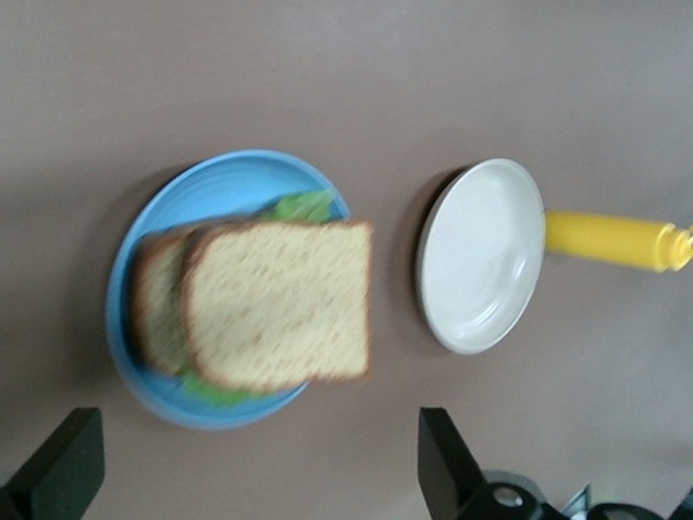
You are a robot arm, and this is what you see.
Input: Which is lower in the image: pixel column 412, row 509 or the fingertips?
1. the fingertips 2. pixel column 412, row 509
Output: 2. pixel column 412, row 509
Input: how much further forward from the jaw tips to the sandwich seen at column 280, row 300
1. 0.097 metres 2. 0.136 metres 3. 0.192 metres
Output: 3. 0.192 metres
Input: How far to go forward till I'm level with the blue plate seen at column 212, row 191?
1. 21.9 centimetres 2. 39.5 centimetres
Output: 1. 21.9 centimetres
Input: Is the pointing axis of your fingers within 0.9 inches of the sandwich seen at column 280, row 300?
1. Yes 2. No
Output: 1. Yes
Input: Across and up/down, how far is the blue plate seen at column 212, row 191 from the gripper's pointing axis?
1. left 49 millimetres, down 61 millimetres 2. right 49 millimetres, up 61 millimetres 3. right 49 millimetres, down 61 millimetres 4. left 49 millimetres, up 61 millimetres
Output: 4. left 49 millimetres, up 61 millimetres
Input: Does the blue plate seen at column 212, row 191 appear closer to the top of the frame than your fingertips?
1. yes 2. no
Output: 1. yes
